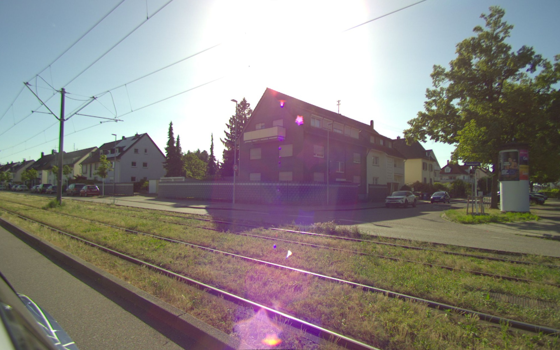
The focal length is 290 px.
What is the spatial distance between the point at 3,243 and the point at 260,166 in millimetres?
25397

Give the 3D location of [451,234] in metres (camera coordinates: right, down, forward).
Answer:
(6.46, 2.14, 10.67)

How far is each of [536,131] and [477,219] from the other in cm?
1344

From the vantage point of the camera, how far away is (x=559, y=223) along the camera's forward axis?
1320 centimetres

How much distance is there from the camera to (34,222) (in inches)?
451

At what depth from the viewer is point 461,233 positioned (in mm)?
10997

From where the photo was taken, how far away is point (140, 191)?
5135 cm

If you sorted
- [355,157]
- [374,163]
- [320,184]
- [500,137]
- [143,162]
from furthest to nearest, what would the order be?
[143,162] → [374,163] → [355,157] → [320,184] → [500,137]

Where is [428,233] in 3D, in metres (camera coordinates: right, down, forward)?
(5.54, 2.10, 10.54)

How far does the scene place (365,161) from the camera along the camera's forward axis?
37354 millimetres

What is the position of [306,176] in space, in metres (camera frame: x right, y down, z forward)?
(2.98, 0.21, 28.29)

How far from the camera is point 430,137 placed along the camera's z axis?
23.6 meters

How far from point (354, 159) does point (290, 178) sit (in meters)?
10.7

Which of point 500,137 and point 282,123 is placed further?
point 282,123

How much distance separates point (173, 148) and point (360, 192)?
120ft

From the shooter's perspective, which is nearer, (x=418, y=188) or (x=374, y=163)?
(x=374, y=163)

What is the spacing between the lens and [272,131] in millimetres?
29326

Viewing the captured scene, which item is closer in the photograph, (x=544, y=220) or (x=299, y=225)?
(x=299, y=225)

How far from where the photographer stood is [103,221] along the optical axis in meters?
11.6

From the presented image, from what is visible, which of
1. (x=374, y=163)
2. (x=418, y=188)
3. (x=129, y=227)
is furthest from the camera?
(x=418, y=188)

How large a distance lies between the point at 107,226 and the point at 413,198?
2492 centimetres

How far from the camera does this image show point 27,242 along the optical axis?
7.47 metres

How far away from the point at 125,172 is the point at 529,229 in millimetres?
58984
